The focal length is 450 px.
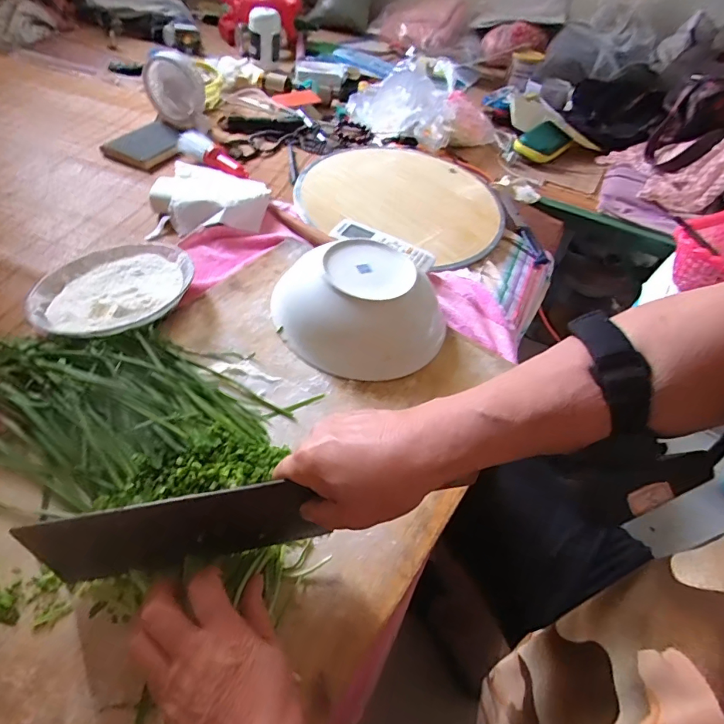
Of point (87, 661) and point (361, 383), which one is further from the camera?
point (361, 383)

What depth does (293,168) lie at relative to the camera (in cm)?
76.6

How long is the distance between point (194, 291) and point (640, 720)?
528 mm

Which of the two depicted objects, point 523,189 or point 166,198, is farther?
point 523,189

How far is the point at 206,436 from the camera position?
0.393m

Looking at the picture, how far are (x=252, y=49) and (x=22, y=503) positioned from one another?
4.153 feet

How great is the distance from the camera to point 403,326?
50.1 cm

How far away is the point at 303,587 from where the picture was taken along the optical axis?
1.167 ft

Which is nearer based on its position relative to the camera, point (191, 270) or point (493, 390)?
point (493, 390)

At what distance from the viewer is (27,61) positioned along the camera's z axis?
996mm

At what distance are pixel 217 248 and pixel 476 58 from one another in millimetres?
1313

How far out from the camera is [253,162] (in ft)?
2.578

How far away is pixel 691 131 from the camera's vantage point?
105.7 cm

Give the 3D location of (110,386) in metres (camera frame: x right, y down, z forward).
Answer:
(-0.233, 0.023, 0.400)

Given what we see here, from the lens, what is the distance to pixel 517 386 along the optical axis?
0.900 feet

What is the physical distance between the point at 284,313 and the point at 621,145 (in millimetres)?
1109

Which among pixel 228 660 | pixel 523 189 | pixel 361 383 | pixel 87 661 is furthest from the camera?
pixel 523 189

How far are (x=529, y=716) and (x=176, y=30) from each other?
161.4cm

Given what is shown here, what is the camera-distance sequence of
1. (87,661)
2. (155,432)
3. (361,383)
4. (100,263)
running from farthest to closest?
(100,263)
(361,383)
(155,432)
(87,661)

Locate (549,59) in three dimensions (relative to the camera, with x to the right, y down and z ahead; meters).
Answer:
(0.552, -0.897, 1.403)

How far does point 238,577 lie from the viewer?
13.36 inches

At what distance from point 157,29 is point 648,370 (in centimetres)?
153.1

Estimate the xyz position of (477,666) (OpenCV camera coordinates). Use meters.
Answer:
(0.171, 0.457, 0.678)
